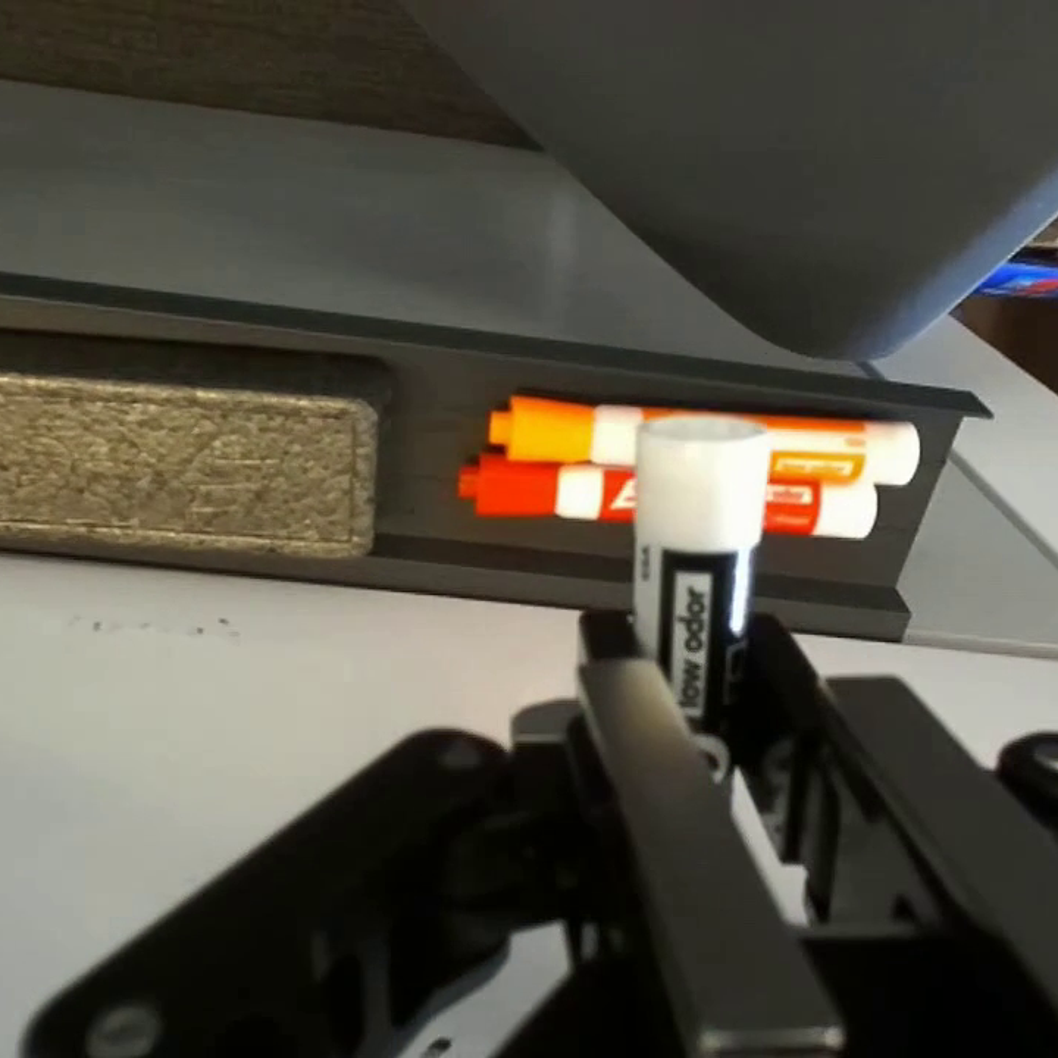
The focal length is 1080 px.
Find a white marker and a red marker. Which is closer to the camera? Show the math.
White marker: pixel (703, 453), depth ~ 14.0 cm
Red marker: pixel (515, 490), depth ~ 30.8 cm
Depths: 14.0 < 30.8
Closer: white marker
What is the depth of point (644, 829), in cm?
9.8
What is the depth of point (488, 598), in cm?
32.7
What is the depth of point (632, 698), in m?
0.129
